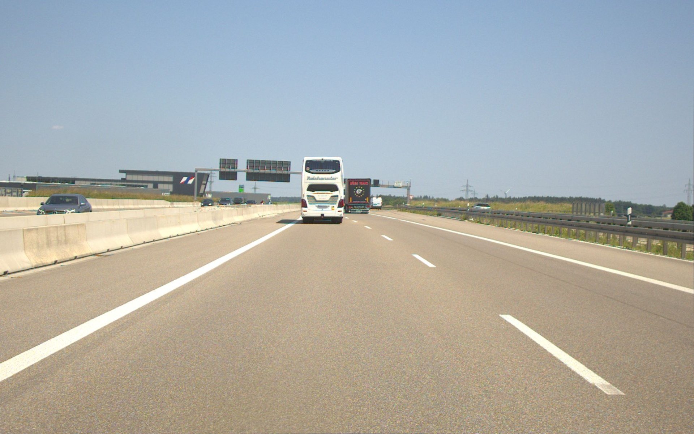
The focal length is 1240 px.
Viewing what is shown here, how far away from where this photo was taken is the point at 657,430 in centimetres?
824

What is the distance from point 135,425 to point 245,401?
1148mm

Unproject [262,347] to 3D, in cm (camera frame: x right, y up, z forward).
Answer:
(-82, -134, 1237)

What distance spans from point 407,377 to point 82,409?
2927 millimetres

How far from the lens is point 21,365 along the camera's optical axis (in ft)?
36.2

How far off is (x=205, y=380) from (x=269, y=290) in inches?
368

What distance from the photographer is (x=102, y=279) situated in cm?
2191

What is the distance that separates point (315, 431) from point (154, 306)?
9.01 metres

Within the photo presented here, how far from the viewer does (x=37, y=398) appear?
9248 mm

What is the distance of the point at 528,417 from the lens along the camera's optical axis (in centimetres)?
872

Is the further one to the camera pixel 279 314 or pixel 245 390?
pixel 279 314

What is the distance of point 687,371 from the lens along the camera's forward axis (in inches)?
435

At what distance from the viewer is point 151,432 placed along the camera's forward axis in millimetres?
7874

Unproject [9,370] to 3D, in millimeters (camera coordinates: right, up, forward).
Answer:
(-2874, -1346, 10636)

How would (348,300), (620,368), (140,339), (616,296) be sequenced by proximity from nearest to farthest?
(620,368)
(140,339)
(348,300)
(616,296)

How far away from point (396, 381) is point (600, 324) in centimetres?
563

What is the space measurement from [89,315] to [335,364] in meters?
5.29

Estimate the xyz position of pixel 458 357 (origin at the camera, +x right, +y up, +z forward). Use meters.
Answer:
(1.09, -1.38, 11.87)

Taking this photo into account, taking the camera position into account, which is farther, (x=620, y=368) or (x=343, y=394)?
(x=620, y=368)

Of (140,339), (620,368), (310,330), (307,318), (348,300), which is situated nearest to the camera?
(620,368)

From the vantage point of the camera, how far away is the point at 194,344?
1269 cm

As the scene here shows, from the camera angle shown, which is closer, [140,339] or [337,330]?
[140,339]

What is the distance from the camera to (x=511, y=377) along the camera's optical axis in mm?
10485
